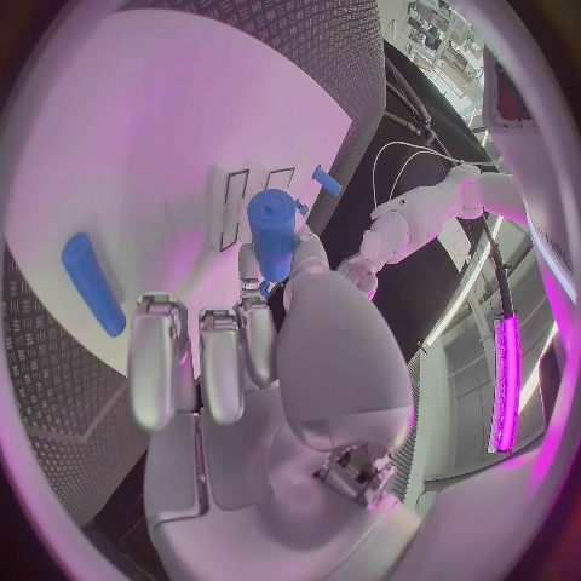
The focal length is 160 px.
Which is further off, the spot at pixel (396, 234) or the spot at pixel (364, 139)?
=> spot at pixel (364, 139)
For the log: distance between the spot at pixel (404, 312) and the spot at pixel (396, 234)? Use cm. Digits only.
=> 92.6
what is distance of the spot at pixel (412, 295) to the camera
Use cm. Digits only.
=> 91.8
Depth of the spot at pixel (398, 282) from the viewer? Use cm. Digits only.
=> 94.1
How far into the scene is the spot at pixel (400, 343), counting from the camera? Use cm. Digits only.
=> 100.6
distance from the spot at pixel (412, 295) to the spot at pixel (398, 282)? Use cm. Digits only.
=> 13.0
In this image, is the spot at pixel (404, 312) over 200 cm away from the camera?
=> no
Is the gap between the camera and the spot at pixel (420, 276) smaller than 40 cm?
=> no
